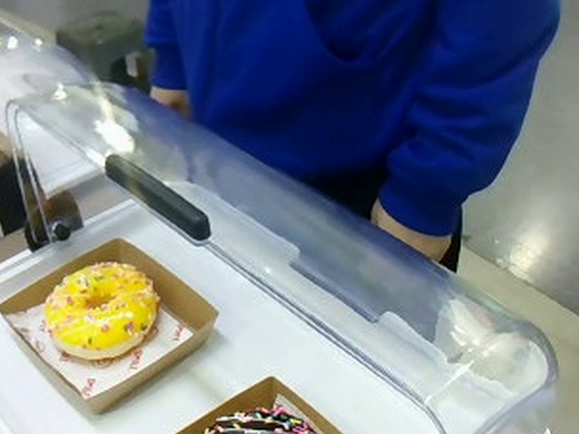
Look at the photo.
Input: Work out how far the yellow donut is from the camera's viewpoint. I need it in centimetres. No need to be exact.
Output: About 55 cm
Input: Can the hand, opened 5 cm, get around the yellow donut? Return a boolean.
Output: False
